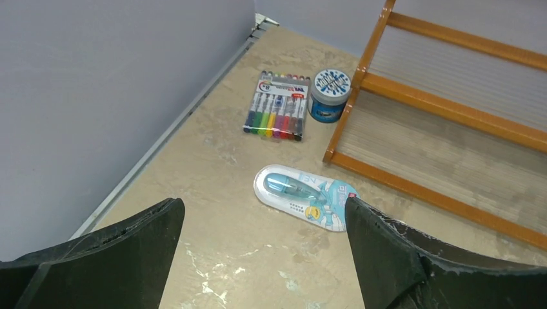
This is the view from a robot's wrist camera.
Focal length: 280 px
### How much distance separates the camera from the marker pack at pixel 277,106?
491 millimetres.

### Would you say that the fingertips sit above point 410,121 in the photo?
No.

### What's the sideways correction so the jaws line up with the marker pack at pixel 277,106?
For the marker pack at pixel 277,106: 8 millimetres right.

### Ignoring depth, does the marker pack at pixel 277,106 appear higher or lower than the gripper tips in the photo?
The marker pack at pixel 277,106 is higher in the photo.

